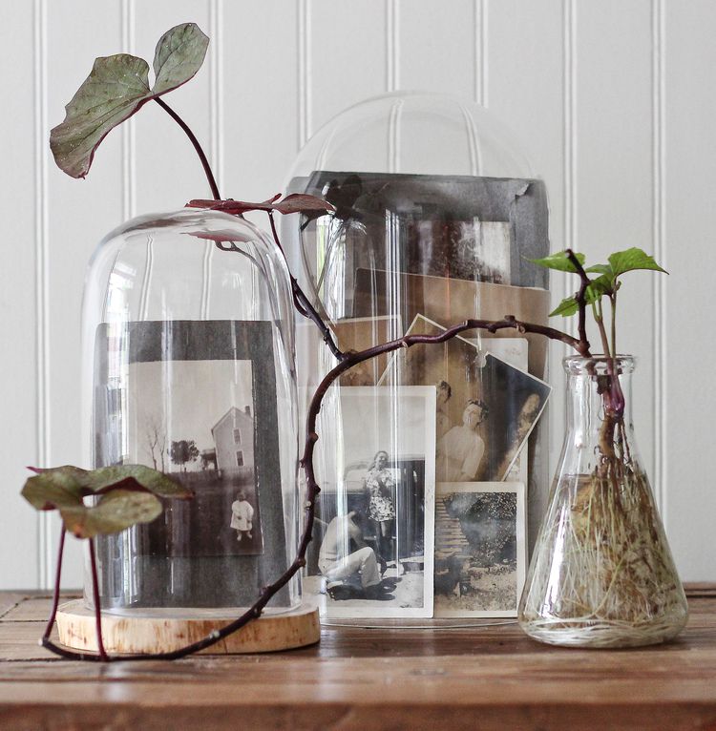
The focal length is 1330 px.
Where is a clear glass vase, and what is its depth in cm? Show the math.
Pixel: (602, 528)
Opposite edges: (597, 359), (602, 645)
Span in the image = √((602 - 597)² + (645 - 359)²) = 286 px
True span ≈ 13.3 cm
Distance = focal length × true span / span in the image = 1330 × 13.3 / 286 = 61.8 cm
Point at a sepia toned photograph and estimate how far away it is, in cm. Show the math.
Pixel: (374, 505)
Opposite edges: (368, 616), (380, 390)
Span in the image = √((380 - 368)² + (616 - 390)²) = 226 px
True span ≈ 11.6 cm
Distance = focal length × true span / span in the image = 1330 × 11.6 / 226 = 68.3 cm
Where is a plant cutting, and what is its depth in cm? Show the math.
Pixel: (174, 71)
Opposite edges: (83, 85), (613, 471)
Span in the image = √((613 - 83)² + (471 - 85)²) = 656 px
True span ≈ 33.5 cm
Distance = focal length × true span / span in the image = 1330 × 33.5 / 656 = 67.9 cm
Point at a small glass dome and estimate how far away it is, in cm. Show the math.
Pixel: (424, 398)
Opposite edges: (420, 96), (428, 616)
Span in the image = √((428 - 420)² + (616 - 96)²) = 520 px
True span ≈ 27.0 cm
Distance = focal length × true span / span in the image = 1330 × 27.0 / 520 = 69.1 cm
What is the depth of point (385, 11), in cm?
82.7
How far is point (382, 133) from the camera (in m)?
0.719
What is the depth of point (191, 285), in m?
0.657
